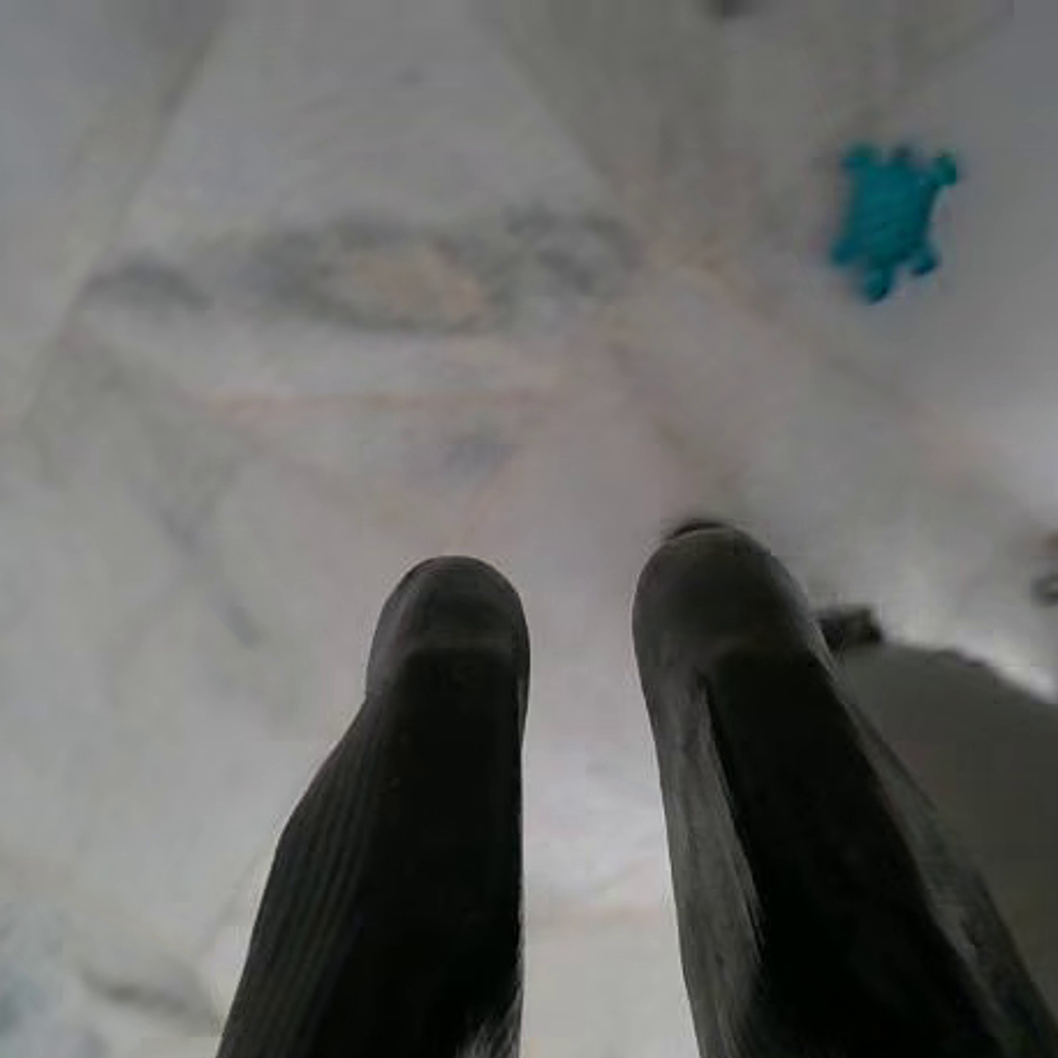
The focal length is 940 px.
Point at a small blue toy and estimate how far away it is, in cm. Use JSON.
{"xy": [894, 190], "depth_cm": 55.1}
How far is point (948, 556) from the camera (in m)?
0.598
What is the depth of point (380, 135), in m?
0.606
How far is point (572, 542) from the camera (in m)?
0.625
